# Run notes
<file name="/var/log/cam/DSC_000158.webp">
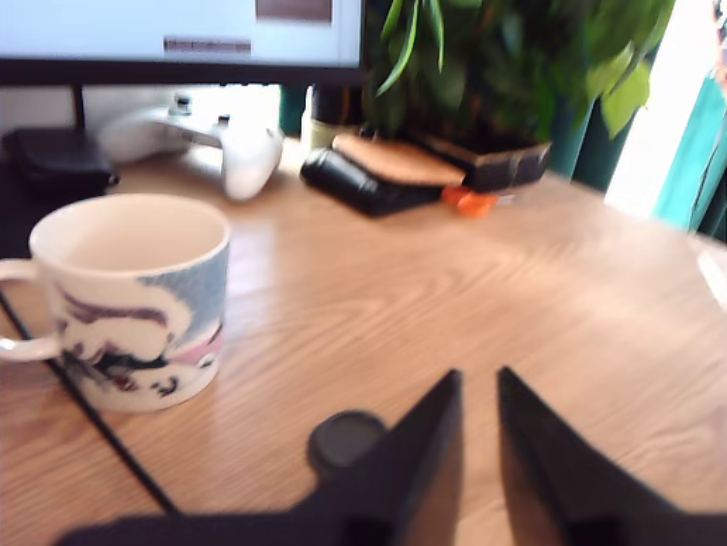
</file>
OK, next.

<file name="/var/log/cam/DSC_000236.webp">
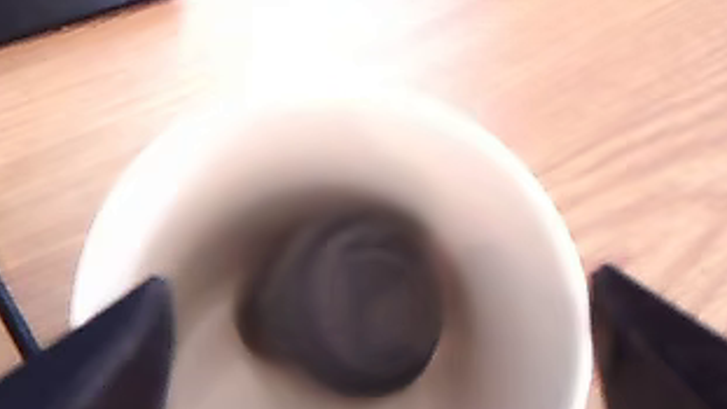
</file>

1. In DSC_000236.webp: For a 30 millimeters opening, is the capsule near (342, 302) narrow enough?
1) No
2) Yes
1) No
